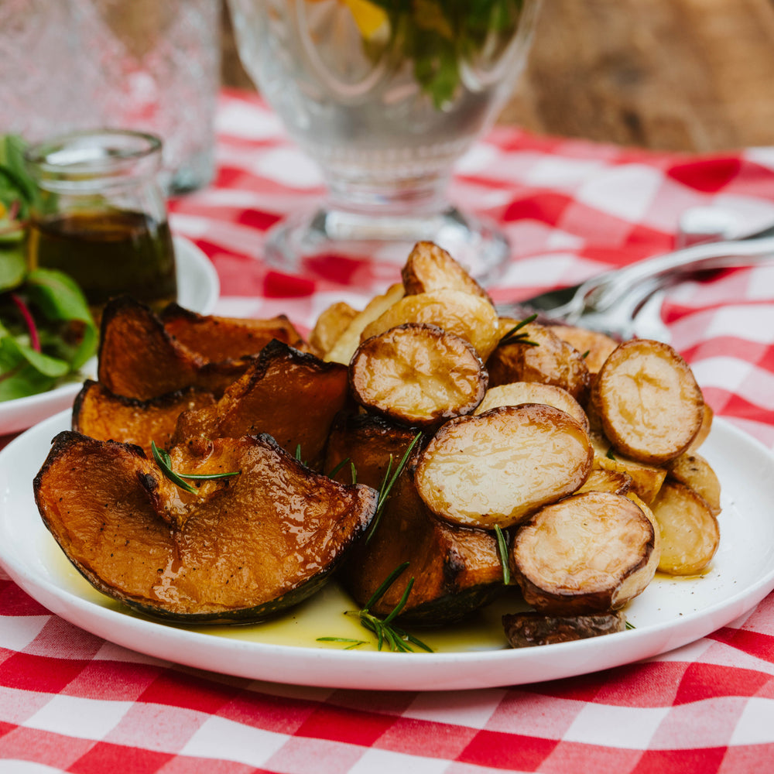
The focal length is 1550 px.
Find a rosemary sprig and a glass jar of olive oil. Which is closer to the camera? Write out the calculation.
Rosemary sprig: at (389, 484), depth ≈ 42.1 cm
Glass jar of olive oil: at (103, 216), depth ≈ 61.3 cm
Depths: 42.1 < 61.3
Closer to the camera: rosemary sprig
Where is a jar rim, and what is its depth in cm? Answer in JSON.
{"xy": [95, 153], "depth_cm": 61.9}
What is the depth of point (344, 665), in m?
0.390
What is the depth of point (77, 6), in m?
0.756
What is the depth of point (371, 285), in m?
0.696
